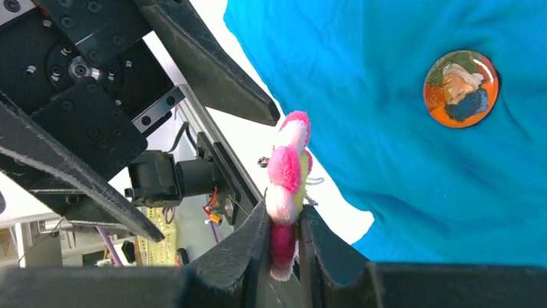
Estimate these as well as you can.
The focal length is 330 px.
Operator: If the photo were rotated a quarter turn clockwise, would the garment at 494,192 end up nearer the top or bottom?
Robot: Bottom.
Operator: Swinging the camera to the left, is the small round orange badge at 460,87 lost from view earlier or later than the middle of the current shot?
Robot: Earlier.
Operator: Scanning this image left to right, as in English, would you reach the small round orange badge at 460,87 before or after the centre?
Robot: After.
